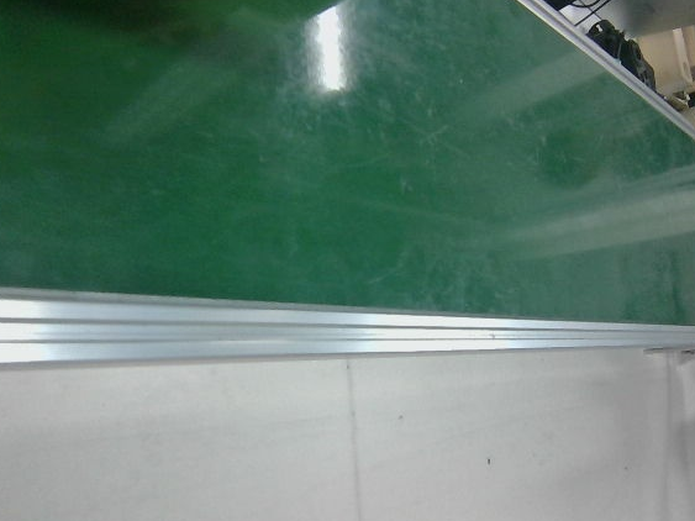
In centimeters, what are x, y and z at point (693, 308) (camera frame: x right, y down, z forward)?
(38.8, 5.3, 62.9)

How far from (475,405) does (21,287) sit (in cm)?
56.4

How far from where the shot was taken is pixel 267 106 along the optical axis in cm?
24.4

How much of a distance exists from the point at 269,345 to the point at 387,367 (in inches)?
13.90

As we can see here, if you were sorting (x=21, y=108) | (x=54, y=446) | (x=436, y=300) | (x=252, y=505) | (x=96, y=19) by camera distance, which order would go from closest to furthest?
(x=21, y=108)
(x=96, y=19)
(x=436, y=300)
(x=54, y=446)
(x=252, y=505)

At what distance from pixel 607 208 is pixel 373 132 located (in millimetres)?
304

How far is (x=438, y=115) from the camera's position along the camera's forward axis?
1.105ft

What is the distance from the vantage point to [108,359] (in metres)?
0.182

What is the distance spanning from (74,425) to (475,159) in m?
0.302

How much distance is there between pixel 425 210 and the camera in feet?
1.022

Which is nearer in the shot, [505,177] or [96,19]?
[96,19]

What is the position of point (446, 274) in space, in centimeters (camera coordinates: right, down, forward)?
(5.5, 0.8, 31.5)

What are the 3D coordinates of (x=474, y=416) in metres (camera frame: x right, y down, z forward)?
(0.145, 0.178, 0.644)

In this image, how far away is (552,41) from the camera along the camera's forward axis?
476mm

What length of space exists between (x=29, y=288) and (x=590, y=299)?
1.301 feet

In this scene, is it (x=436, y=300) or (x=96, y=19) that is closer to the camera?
(x=96, y=19)

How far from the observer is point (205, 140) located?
0.719ft

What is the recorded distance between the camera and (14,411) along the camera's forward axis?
1.107 ft

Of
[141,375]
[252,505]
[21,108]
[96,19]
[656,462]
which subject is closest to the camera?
[21,108]

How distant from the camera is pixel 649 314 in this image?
528mm

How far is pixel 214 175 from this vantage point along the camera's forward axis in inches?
8.62

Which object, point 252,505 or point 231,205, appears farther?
point 252,505

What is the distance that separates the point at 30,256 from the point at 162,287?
4.2cm
